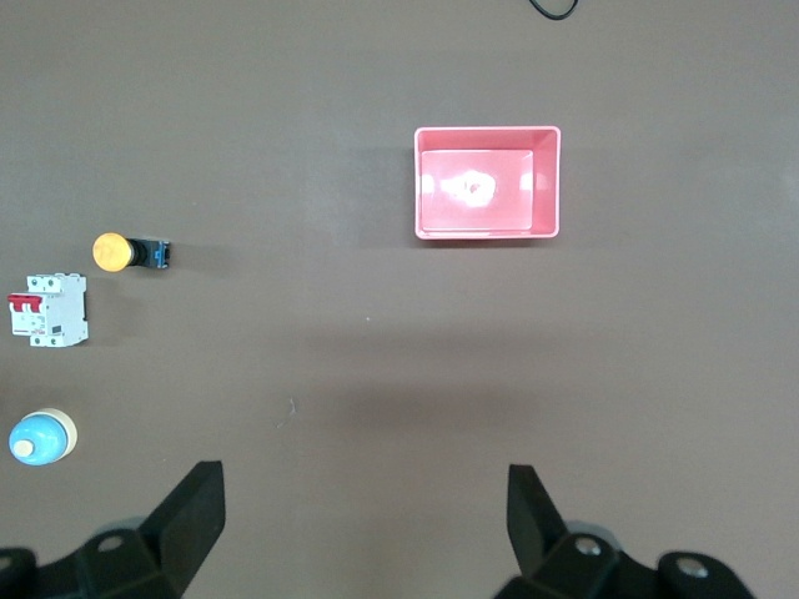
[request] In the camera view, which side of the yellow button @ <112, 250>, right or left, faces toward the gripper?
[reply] right
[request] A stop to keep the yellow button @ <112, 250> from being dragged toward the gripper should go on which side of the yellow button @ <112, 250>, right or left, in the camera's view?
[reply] right
